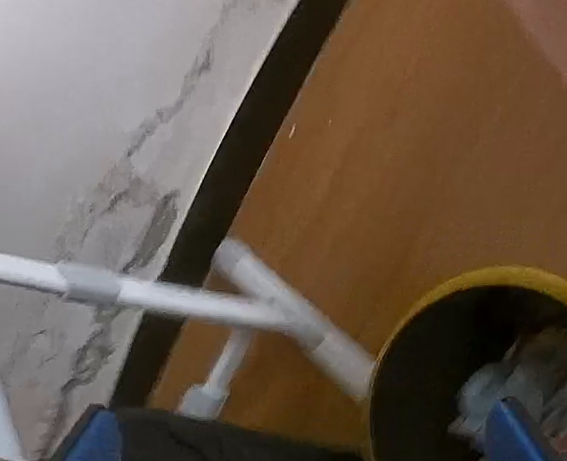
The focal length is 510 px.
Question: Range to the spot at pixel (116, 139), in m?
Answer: 0.893 m.

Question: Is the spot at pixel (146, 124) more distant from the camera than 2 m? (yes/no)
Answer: no

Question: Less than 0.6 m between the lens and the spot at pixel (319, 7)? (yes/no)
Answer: no

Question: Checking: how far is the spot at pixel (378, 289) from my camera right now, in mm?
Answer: Maybe 783 mm.

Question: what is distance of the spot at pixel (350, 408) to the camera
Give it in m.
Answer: Roughly 0.784 m.

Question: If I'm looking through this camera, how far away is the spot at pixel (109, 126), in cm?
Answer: Somewhere near 87.3 cm.

